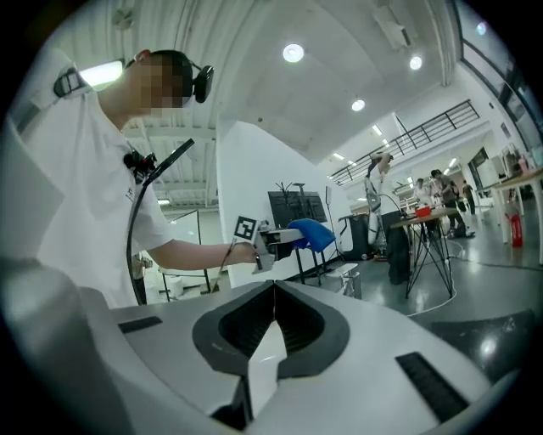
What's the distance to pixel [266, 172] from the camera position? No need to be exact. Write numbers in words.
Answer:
eight feet
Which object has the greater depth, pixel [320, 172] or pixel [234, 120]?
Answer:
pixel [320, 172]
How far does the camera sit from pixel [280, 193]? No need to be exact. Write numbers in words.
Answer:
seven feet
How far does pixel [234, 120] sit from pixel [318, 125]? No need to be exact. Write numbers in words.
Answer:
seventeen feet
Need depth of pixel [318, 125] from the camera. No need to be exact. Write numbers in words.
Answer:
fifteen feet
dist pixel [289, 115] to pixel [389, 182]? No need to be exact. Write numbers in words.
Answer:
sixteen feet
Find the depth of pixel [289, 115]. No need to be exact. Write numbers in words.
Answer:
fourteen feet
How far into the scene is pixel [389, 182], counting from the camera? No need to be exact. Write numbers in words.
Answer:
four feet
